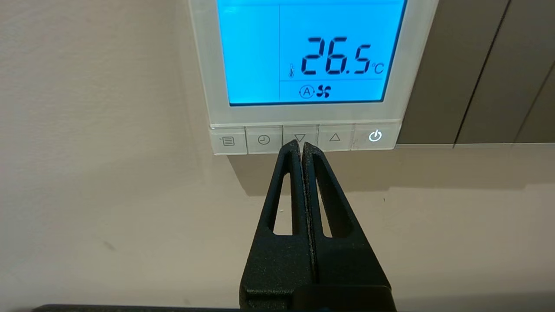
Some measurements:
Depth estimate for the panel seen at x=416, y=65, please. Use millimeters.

Estimated at 110 millimeters.

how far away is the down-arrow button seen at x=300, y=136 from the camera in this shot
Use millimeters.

Approximately 129 millimeters.

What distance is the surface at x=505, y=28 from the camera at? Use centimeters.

It's about 10.7 centimeters away.

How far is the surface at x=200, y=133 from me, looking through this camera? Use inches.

Depth: 5.8 inches.

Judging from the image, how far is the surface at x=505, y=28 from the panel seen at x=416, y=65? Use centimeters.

roughly 3.6 centimeters

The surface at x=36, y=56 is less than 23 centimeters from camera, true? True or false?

true

